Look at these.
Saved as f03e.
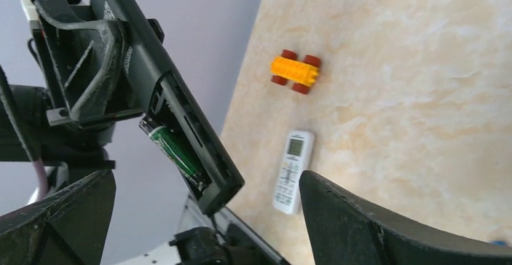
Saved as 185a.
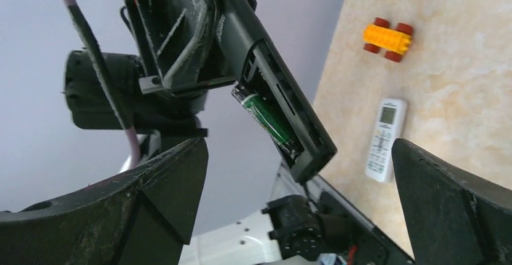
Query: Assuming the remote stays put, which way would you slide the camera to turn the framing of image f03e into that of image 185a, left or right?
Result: left
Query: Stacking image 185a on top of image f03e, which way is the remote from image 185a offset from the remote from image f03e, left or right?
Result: right
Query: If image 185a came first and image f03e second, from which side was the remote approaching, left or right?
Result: right
